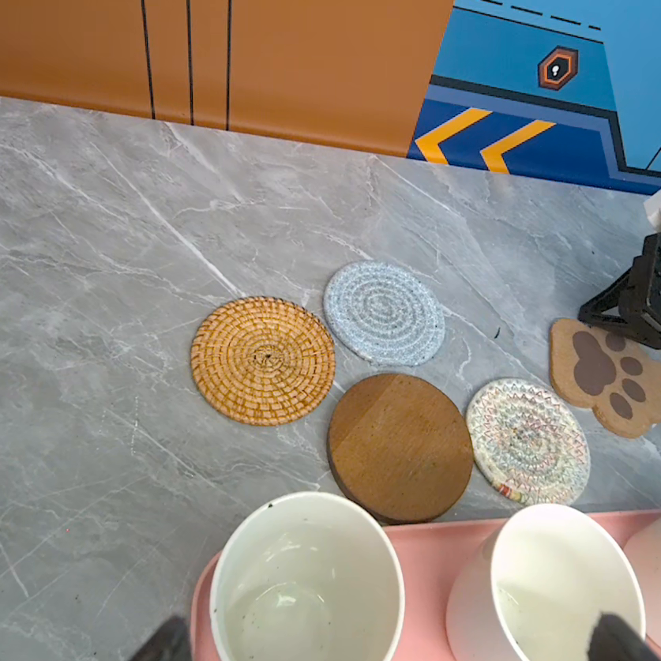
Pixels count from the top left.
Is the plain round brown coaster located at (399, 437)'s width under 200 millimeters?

yes

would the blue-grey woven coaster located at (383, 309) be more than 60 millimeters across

yes

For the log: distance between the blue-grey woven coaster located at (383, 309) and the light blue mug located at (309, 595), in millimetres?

225 millimeters

